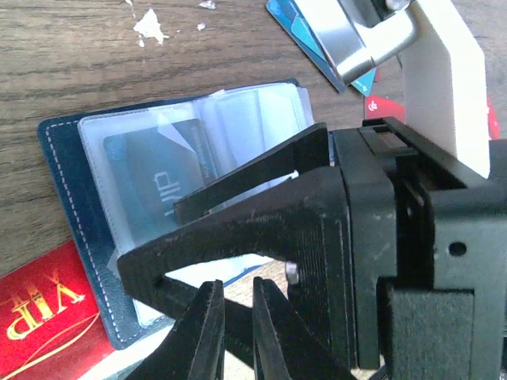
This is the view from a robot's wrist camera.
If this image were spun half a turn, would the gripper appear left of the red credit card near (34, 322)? yes
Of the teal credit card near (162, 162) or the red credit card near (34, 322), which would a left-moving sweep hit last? the red credit card
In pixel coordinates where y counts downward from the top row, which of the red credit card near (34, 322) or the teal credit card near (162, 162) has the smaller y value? the teal credit card
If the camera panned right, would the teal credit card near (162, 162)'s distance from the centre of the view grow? yes
